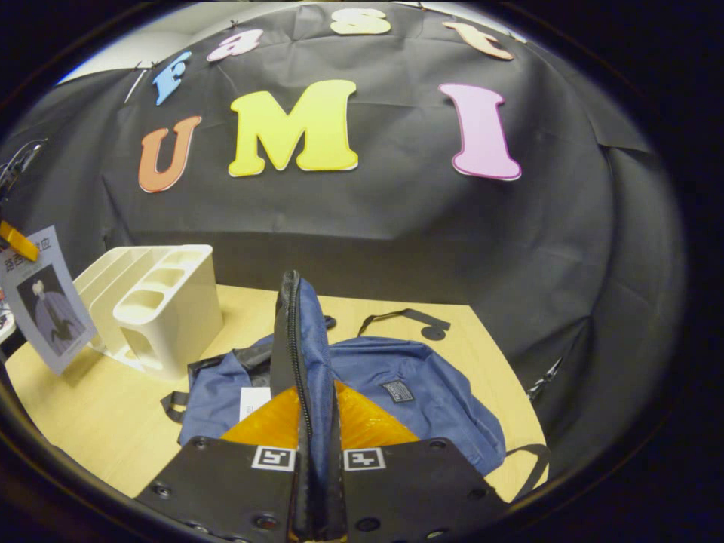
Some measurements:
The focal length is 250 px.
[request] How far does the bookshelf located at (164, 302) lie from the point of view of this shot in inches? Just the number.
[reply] 10.3
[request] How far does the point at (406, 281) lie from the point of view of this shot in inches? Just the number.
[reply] 23.9
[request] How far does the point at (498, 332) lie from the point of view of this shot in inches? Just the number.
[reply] 23.4
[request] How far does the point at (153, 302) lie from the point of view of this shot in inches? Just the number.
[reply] 11.5
